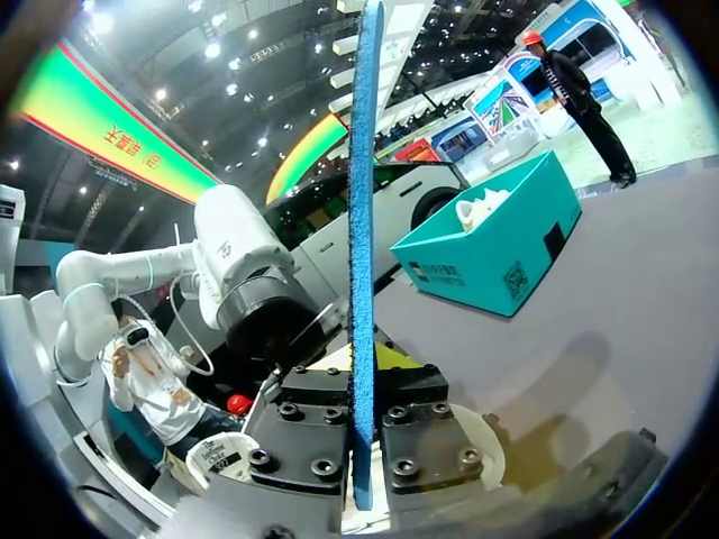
| depth reading for the spot at pixel (269, 183) | 6.0 m |
| the spot at pixel (316, 118) z distance from camera | 6.0 m |
| greater camera distance (the spot at pixel (339, 179), the spot at pixel (522, 138)) | the spot at pixel (522, 138) |
